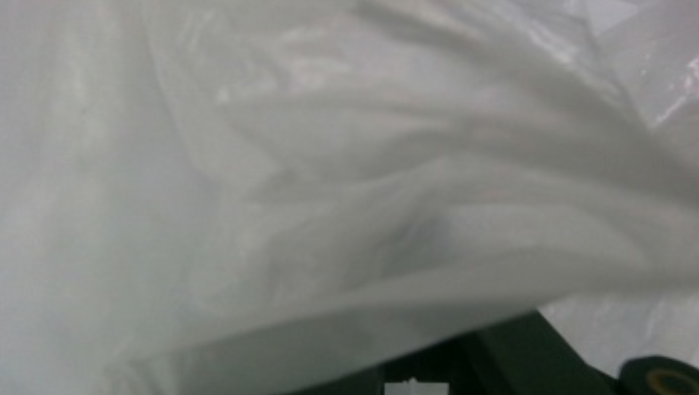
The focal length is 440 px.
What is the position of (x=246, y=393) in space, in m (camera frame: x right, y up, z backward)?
(-0.014, -0.026, -0.058)

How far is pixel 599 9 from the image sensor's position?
0.16 meters

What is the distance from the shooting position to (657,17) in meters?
0.16

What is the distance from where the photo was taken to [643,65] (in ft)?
0.52

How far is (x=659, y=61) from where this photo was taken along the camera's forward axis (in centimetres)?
15.8

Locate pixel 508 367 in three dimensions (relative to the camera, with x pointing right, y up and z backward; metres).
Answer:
(0.021, -0.023, -0.057)

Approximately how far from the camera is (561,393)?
5.3 centimetres

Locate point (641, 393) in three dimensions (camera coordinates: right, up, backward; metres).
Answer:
(0.038, -0.026, -0.056)

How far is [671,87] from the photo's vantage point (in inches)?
6.11

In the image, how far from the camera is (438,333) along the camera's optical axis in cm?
7.2

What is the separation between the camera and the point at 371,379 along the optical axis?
5.6 cm

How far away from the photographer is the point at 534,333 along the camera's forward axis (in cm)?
6.3
